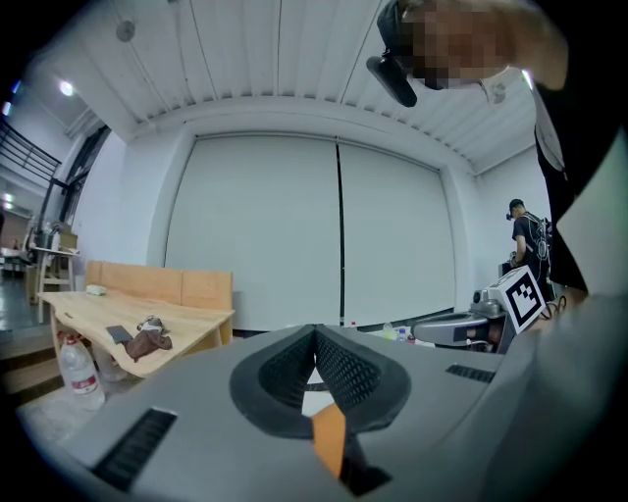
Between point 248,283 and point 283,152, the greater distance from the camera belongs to point 283,152.
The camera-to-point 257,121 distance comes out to 129 cm.
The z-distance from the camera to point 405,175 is 164 cm.
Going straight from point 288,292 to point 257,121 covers 187 cm.
